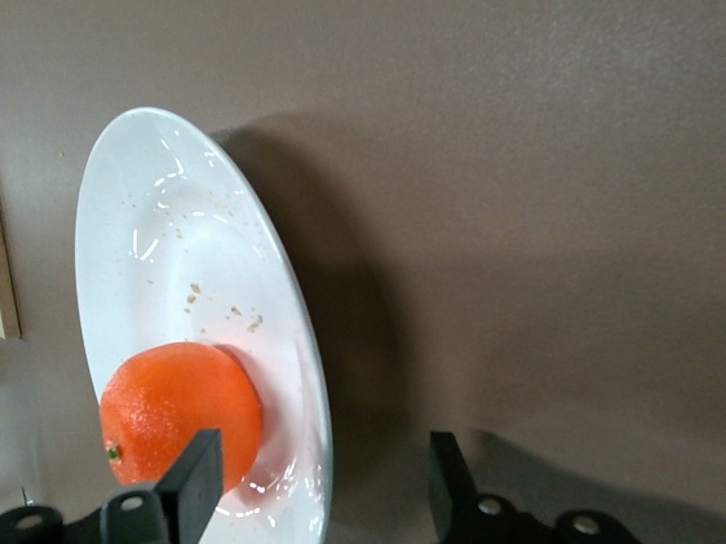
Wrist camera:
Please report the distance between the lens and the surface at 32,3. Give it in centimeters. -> 38.2 cm
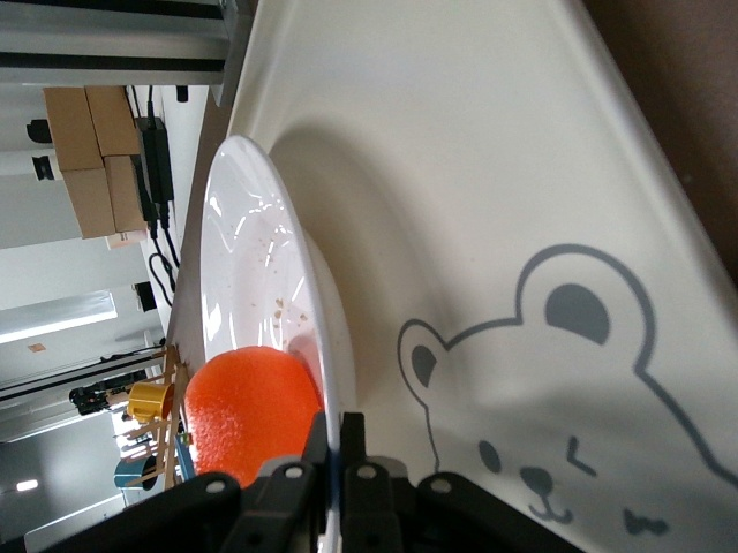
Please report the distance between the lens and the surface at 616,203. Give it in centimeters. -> 9.4 cm
